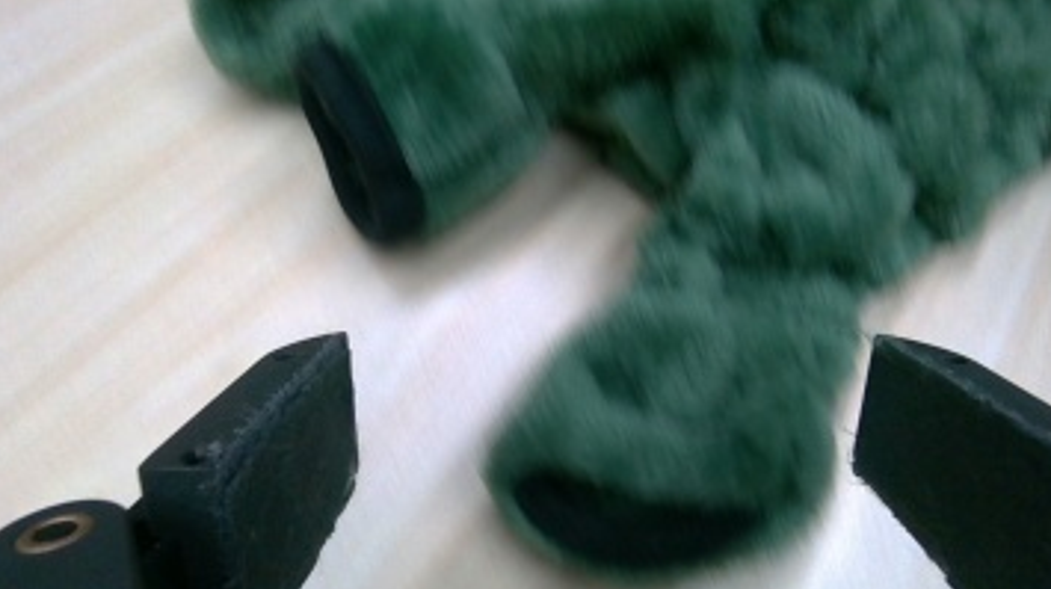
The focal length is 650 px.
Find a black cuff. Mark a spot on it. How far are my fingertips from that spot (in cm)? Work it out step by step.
Where the fingertips would meet: pixel (605, 371), depth ≈ 11.4 cm
Black cuff: pixel (377, 187), depth ≈ 14.5 cm
Ahead = object depth − fingertip depth = 14.5 − 11.4 = 3.1 cm
Right of the fingertips ≈ -4.9 cm
Down from the fingertips ≈ -3.9 cm
Straight-line distance = √(ahead² + right² + down²) = √(3.1² + (-4.9)² + (-3.9)²) = 7.0 cm
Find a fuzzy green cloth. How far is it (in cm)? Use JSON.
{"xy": [824, 108], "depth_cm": 14.8}
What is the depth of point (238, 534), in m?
0.059
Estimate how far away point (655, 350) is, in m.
0.136
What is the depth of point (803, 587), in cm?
13.7
